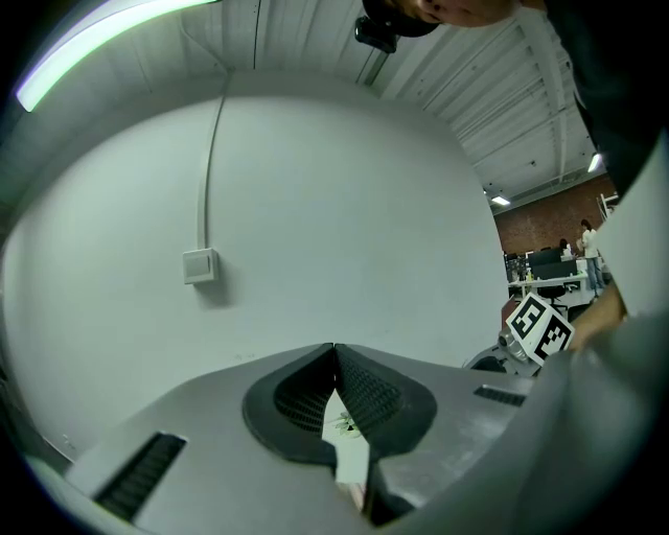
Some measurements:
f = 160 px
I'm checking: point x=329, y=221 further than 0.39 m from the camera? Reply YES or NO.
YES

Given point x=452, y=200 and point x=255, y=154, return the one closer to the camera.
point x=255, y=154

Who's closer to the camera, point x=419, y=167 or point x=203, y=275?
point x=203, y=275

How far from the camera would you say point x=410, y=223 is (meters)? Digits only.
0.636

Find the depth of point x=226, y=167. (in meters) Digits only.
0.424

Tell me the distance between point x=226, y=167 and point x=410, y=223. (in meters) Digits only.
0.749

